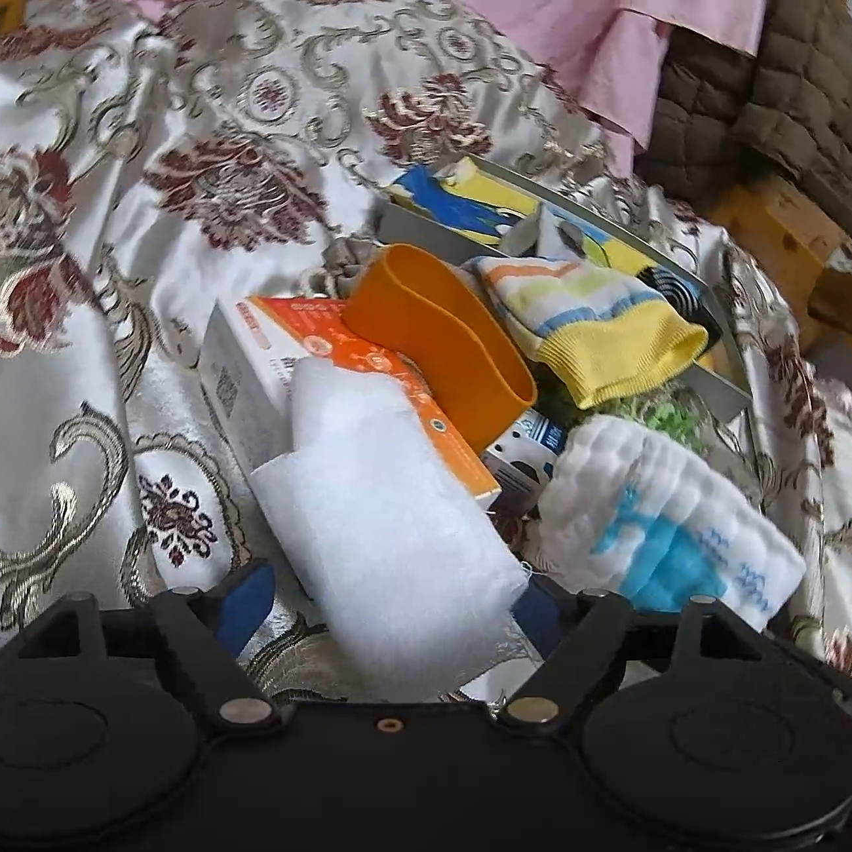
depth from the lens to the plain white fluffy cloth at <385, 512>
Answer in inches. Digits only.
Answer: 5.2
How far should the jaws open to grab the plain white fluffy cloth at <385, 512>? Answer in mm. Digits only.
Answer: 52
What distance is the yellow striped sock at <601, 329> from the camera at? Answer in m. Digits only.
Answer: 0.232
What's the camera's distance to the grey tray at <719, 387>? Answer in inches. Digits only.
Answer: 13.2
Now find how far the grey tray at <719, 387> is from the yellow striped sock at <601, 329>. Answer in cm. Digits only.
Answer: 19.2
